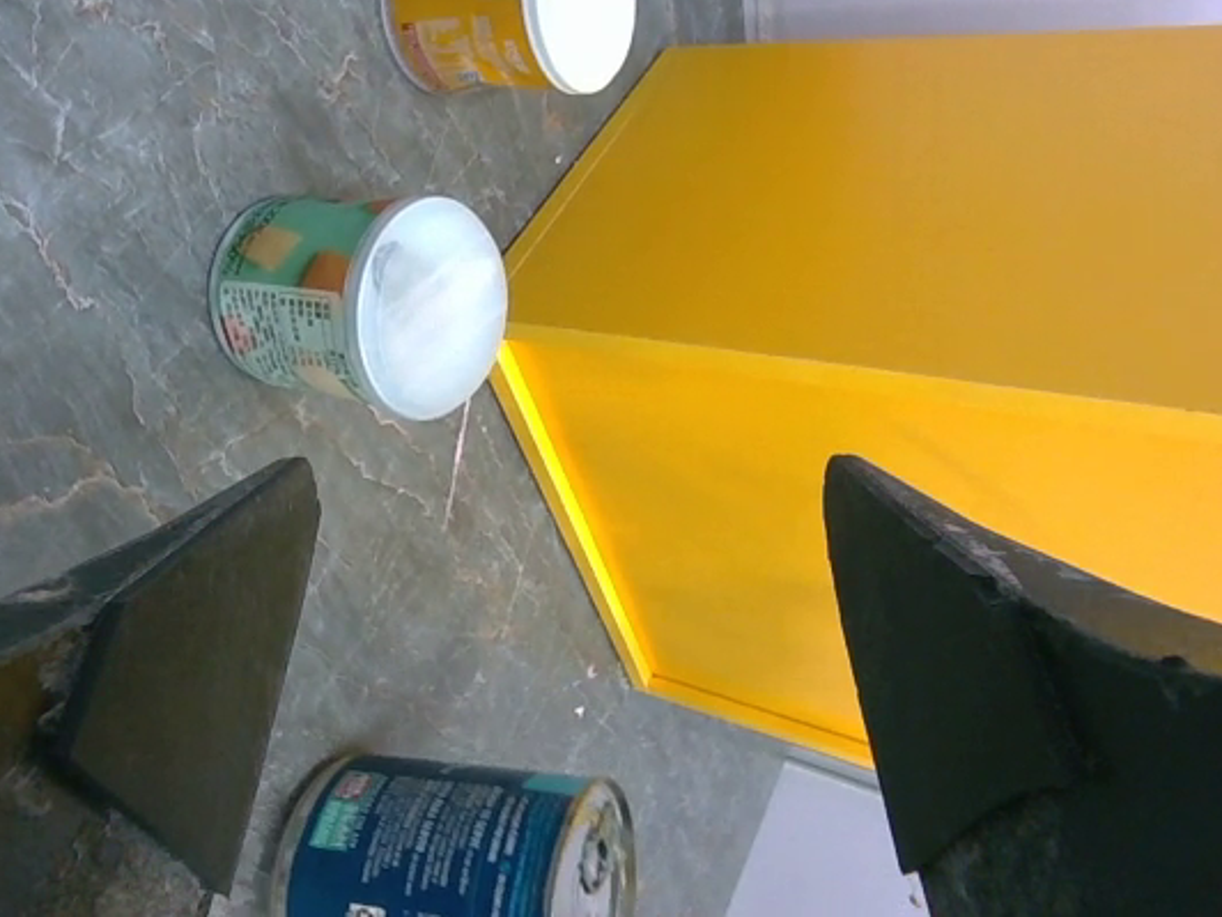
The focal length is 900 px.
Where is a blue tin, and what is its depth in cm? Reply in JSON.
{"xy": [389, 837], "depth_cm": 31.9}
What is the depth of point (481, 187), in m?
0.396
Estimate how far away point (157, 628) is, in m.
0.095
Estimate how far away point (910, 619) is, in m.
0.109
